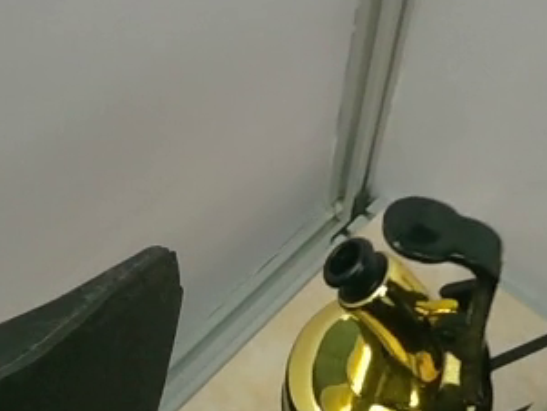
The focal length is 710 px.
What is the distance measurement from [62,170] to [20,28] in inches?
3.55

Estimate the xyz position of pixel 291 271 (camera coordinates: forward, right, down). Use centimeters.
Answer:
(62.0, 1.7, 5.7)

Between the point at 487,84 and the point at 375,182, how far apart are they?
18.7 cm

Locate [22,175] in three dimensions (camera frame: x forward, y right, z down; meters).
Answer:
(0.351, -0.117, -0.015)

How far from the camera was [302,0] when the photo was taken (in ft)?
1.467

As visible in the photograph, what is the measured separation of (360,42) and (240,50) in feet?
0.453

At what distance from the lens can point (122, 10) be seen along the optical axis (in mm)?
334

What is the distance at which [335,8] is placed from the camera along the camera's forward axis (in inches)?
19.09

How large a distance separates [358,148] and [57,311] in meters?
0.527

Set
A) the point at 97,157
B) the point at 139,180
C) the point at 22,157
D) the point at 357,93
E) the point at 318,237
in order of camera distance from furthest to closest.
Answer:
the point at 318,237, the point at 357,93, the point at 139,180, the point at 97,157, the point at 22,157

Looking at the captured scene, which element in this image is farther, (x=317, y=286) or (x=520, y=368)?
(x=317, y=286)

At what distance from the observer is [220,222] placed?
0.545 m

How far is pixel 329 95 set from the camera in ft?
1.850

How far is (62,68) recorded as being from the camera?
32.8 centimetres

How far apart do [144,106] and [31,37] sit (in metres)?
0.093

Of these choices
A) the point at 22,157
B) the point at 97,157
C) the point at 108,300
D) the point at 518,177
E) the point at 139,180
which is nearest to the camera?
the point at 108,300

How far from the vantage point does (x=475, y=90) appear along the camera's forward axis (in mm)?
516

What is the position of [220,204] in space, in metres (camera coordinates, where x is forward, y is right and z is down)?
(0.528, -0.037, -0.001)

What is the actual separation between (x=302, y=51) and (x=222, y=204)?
5.00 inches

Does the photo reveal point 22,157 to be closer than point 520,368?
Yes

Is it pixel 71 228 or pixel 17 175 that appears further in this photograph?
pixel 71 228

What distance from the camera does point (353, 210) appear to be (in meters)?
0.672

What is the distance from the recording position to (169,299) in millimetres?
147
